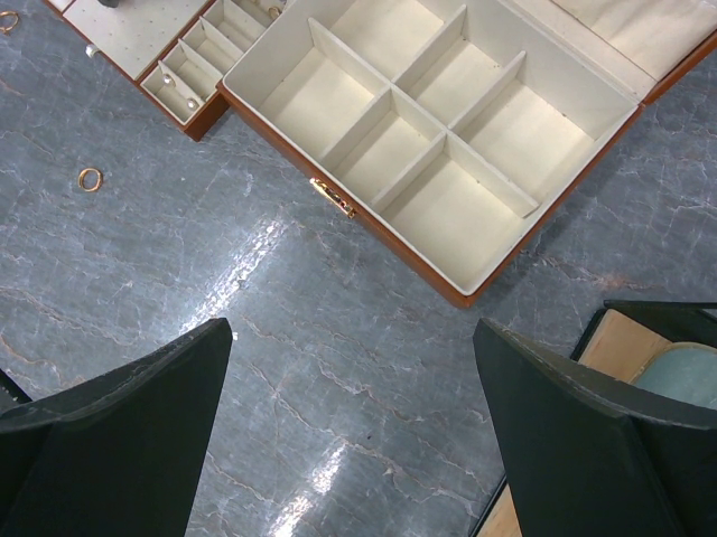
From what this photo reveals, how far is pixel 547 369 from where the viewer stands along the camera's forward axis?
0.097 meters

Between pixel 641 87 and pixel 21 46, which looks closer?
pixel 641 87

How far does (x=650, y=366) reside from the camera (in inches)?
10.96

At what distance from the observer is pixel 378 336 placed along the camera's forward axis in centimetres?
33.6

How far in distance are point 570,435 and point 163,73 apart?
0.382 m

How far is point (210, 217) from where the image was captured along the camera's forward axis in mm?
355

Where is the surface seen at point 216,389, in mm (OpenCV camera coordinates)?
(-44, 38, 137)

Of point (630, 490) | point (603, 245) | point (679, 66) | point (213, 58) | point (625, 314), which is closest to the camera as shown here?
point (630, 490)

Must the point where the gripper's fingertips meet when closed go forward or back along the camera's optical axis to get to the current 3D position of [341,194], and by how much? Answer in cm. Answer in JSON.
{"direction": "forward", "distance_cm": 14.0}

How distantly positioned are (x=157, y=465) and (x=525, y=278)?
293mm

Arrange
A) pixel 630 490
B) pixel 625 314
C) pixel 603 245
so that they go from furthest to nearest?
pixel 603 245 > pixel 625 314 > pixel 630 490

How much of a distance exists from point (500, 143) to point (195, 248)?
254 millimetres

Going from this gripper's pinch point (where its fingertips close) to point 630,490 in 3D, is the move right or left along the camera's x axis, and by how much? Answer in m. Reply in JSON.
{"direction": "right", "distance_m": 0.044}

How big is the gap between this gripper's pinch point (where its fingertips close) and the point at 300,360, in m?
0.201

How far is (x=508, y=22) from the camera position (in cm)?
29.9

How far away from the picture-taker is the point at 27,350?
0.358 meters

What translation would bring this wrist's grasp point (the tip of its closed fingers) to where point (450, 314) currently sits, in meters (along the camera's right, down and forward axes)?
(0.073, 0.014, 0.184)

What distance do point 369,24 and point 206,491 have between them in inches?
15.47

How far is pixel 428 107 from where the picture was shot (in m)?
0.343

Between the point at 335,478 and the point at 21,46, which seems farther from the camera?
the point at 21,46

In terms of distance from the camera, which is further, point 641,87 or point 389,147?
point 389,147

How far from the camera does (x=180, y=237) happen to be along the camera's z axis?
14.01 inches

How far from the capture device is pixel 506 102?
33.7cm

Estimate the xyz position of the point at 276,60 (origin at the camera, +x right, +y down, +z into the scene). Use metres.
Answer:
(-0.061, -0.158, 0.329)

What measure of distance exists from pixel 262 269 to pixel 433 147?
159mm

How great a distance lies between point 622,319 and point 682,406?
26.5cm

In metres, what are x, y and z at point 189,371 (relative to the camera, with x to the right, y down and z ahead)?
(-0.044, 0.027, 0.116)
